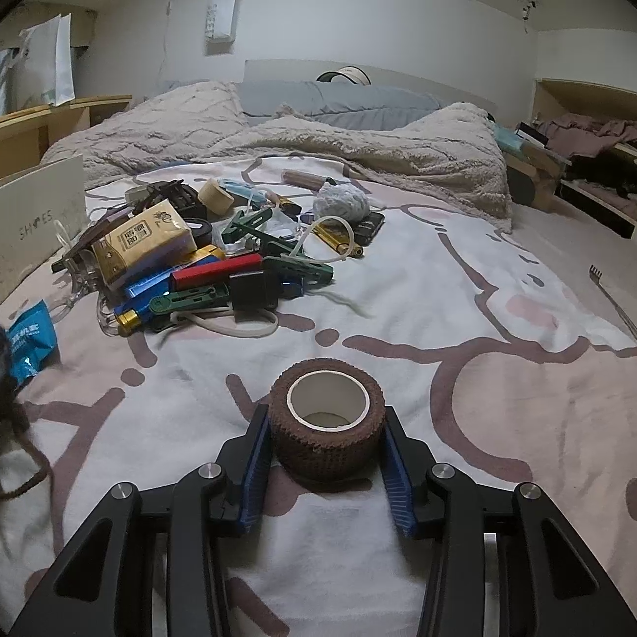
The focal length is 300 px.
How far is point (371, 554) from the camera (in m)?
0.079
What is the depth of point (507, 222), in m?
0.439
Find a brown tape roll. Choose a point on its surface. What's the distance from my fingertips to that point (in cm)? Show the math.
Where the fingertips would meet: pixel (328, 420), depth ≈ 12.9 cm
Brown tape roll: pixel (327, 407), depth ≈ 11.8 cm
Forward = object depth - fingertip depth = 11.8 - 12.9 = -1.1 cm
Right of the fingertips ≈ -0.1 cm
Down from the fingertips ≈ -0.8 cm
Total distance = √(forward² + right² + down²) = √((-1.1)² + (-0.1)² + (-0.8)²) = 1.4 cm
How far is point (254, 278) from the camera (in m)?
0.171
